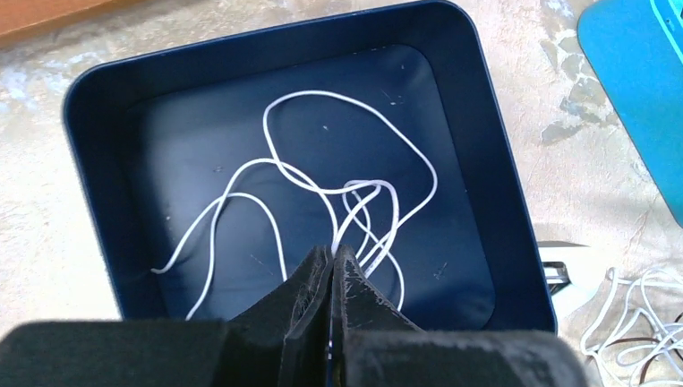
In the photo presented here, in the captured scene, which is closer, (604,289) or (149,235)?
(149,235)

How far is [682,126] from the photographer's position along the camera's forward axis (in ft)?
0.75

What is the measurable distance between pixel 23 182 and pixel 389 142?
0.19 meters

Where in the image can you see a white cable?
(368, 184)

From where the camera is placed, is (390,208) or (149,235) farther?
(390,208)

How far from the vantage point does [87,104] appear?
16.0 cm

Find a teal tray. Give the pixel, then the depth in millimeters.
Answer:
[630, 114], 253 millimeters

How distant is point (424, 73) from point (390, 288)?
0.13 meters

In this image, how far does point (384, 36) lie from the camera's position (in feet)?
0.68

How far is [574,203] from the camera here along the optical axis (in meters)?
0.25

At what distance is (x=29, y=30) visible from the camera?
0.18m

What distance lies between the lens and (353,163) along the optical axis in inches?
8.89

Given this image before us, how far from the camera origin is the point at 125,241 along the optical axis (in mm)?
174

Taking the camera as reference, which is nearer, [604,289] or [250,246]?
[250,246]

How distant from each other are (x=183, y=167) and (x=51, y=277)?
8.5 cm

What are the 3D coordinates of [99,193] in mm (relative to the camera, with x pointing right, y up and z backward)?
(-99, 0, -160)

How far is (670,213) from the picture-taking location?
0.27m

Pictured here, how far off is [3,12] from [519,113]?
0.921ft

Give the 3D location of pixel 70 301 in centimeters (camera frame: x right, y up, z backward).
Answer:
(-13.9, -5.5, -20.0)

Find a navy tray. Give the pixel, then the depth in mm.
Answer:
[264, 42], 174 mm
